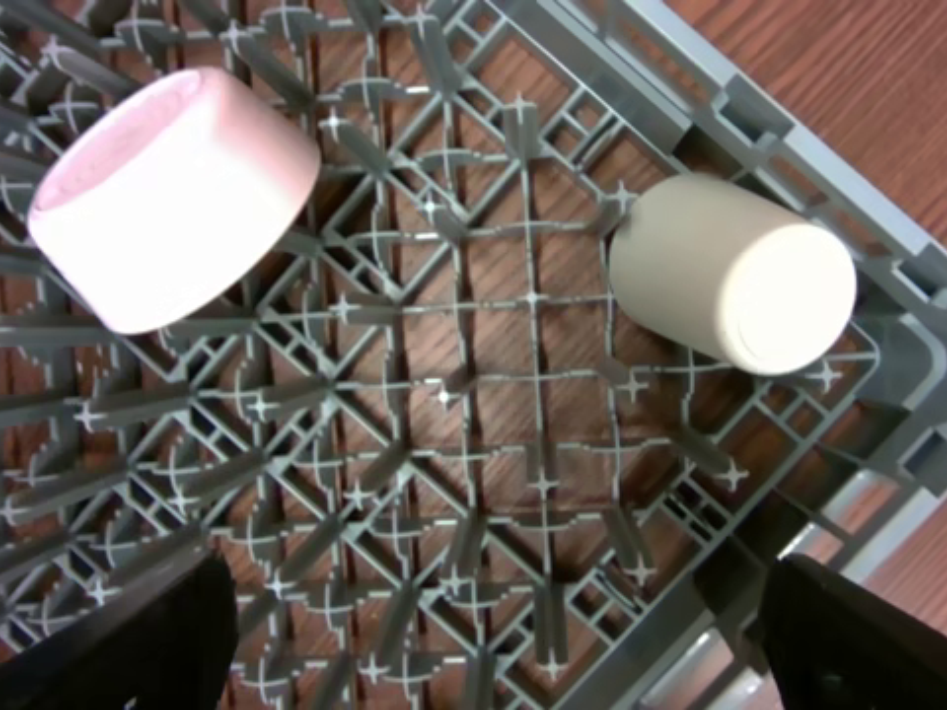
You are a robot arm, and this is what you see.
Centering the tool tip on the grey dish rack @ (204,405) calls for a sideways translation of 15.9 cm to the left.
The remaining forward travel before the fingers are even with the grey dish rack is 22.5 cm.
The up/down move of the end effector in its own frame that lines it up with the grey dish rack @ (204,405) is 9.6 cm down.
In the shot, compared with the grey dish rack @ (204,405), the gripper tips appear lower.
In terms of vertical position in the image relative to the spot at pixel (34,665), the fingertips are further up.
